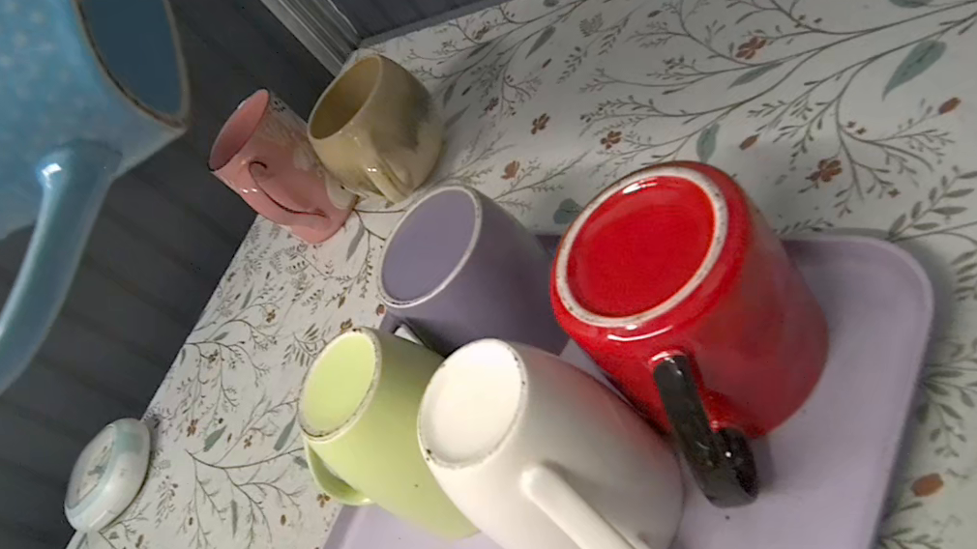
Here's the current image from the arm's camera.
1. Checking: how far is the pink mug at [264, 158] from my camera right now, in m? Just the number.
0.553
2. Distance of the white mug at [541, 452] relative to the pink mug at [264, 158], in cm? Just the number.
40.3
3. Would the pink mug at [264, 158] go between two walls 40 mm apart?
No.
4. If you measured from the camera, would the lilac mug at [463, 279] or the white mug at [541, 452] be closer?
white mug
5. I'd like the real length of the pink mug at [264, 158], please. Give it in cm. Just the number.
14.1
